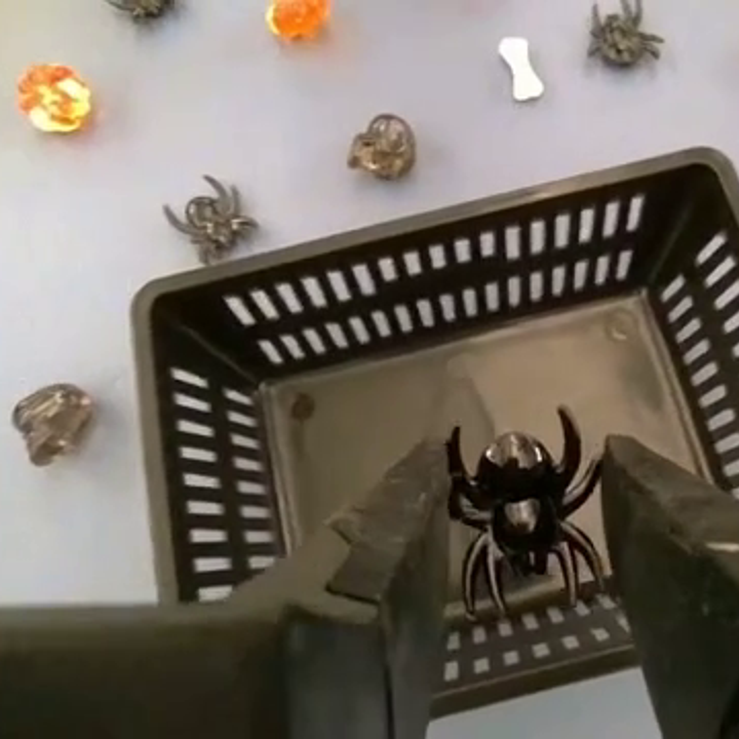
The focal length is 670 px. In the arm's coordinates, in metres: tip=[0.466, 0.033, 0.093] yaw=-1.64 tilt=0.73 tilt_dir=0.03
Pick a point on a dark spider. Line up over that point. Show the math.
Dark spider: pixel (618, 42)
Spot straight below the gripper: (521, 489)
Error right in the picture: about 0.042 m
Error up in the picture: about 0.177 m
Picture right, in the arm's axes = (cos(yaw), sin(yaw)) = (cos(-1.64), sin(-1.64)) = (-0.069, -0.998)
Picture up, in the arm's axes = (-sin(yaw), cos(yaw)) = (0.998, -0.069)
Move = error right * picture right + error up * picture up = 0.042 * (-0.069, -0.998) + 0.177 * (0.998, -0.069) = (0.174, -0.054) m
Target = tip + move = (0.466, 0.033) + (0.174, -0.054) = (0.640, -0.021) m
Length of the move = sqrt(0.174^2 + (-0.054)^2) = 0.182 m
Already lined up (within 0.02 m)? 0.182 >= 0.02, so no
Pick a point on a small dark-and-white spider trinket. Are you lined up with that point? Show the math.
Small dark-and-white spider trinket: pixel (212, 224)
Spot straight below the gripper: (521, 489)
Error right in the picture: about -0.102 m
Error up in the picture: about 0.107 m
Picture right, in the arm's axes = (cos(yaw), sin(yaw)) = (cos(-1.64), sin(-1.64)) = (-0.069, -0.998)
Picture up, in the arm's axes = (-sin(yaw), cos(yaw)) = (0.998, -0.069)
Move = error right * picture right + error up * picture up = -0.102 * (-0.069, -0.998) + 0.107 * (0.998, -0.069) = (0.114, 0.094) m
Target = tip + move = (0.466, 0.033) + (0.114, 0.094) = (0.580, 0.127) m
Length of the move = sqrt(0.114^2 + 0.094^2) = 0.148 m
Lined up (within 0.02 m)? 0.148 >= 0.02, so no
